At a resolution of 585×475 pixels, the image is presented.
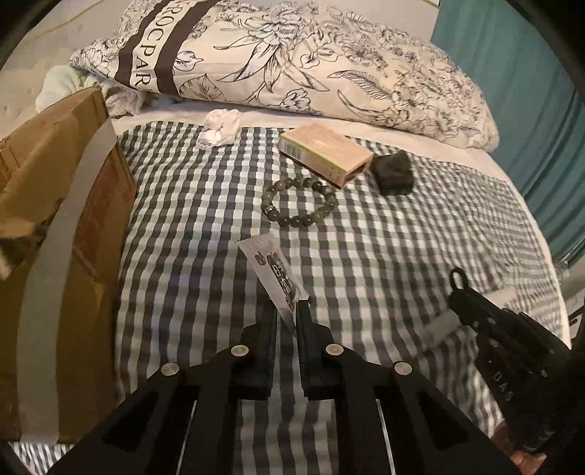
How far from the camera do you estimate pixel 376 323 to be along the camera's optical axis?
0.17 meters

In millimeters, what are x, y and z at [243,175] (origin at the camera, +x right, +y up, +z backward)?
(-48, 88, -254)

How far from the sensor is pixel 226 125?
0.870ft

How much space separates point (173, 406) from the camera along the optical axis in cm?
4.8

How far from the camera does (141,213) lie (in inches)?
8.46

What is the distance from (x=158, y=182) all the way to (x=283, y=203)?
0.16 metres

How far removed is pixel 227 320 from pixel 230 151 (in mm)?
224

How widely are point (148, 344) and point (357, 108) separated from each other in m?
0.46

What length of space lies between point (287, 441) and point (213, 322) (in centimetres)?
10.9

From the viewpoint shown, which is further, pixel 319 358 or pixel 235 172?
pixel 235 172

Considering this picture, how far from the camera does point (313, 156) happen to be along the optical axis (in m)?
0.25

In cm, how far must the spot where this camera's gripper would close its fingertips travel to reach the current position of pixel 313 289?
6.1

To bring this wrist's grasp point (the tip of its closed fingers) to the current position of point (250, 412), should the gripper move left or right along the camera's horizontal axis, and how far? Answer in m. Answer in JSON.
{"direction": "left", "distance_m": 0.023}

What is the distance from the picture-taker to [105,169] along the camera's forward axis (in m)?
0.14

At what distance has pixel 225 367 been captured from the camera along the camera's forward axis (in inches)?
2.59

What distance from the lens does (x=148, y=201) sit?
22.6 centimetres

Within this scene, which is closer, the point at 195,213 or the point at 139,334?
the point at 139,334

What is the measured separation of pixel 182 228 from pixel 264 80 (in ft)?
0.92

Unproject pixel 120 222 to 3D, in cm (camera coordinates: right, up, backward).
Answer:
(-16.5, 2.8, -18.2)

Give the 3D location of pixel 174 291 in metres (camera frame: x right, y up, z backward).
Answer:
(-0.091, -0.034, -0.169)

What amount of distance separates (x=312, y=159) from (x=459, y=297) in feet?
0.72

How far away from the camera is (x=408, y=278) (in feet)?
0.67

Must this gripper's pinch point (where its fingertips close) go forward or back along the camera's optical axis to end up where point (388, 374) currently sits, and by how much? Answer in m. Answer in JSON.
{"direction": "back", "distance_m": 0.069}

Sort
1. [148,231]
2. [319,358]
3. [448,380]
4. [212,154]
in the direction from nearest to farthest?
[319,358], [448,380], [148,231], [212,154]

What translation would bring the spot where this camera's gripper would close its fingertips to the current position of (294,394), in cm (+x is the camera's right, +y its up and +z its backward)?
(0.7, -6.8, -0.6)

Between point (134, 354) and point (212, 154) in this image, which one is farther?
point (212, 154)

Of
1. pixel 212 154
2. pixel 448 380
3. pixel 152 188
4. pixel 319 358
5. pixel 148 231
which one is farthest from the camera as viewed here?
pixel 212 154
